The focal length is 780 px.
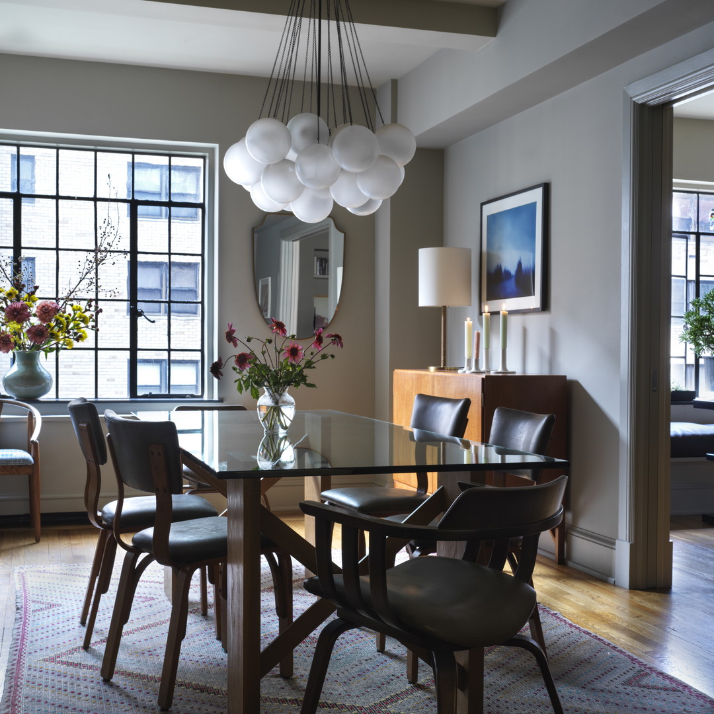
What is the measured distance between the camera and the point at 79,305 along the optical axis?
525 centimetres

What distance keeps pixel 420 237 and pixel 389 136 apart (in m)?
2.50

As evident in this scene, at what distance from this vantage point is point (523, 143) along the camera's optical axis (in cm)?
466

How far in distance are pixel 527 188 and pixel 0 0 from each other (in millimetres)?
2986

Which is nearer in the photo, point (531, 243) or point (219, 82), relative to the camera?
point (531, 243)

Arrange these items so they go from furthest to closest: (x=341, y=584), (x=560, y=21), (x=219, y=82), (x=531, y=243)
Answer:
1. (x=219, y=82)
2. (x=531, y=243)
3. (x=560, y=21)
4. (x=341, y=584)

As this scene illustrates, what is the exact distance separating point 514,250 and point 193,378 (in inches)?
95.4

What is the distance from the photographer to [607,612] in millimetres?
3383

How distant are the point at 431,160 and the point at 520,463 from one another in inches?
149

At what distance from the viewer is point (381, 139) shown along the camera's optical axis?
3137 mm

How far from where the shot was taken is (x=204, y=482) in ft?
10.3

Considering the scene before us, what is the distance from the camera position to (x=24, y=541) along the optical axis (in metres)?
4.66

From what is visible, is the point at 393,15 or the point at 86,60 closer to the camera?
the point at 393,15

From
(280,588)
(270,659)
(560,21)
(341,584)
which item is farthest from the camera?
(560,21)

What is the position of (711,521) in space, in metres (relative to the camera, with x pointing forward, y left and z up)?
(5.16, -2.34, -1.09)

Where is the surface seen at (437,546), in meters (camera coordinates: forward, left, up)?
(2.65, -0.27, -0.64)

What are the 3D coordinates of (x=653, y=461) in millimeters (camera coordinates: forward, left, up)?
(3762, -1431, -506)

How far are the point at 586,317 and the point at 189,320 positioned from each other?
2.83 m

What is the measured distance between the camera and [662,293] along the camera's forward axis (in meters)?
3.73

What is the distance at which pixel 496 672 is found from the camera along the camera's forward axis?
272cm

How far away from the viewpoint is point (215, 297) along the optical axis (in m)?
5.51

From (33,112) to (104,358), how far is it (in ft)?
5.51

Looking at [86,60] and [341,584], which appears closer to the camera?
[341,584]
